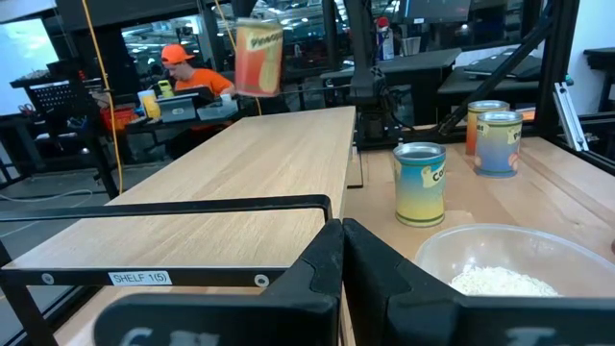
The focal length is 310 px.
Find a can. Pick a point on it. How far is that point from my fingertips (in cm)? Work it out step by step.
Where the fingertips would meet: at (339, 230), depth ≈ 11.0 cm
Can: at (419, 157), depth ≈ 39.8 cm
Ahead = object depth − fingertip depth = 39.8 − 11.0 = 28.8 cm
Right of the fingertips ≈ 13.0 cm
Down from the fingertips ≈ -4.3 cm
Straight-line distance = √(ahead² + right² + down²) = √(28.8² + 13.0² + (-4.3)²) = 31.9 cm
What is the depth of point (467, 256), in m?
0.316
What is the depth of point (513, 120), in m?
0.490
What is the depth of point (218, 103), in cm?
218.1
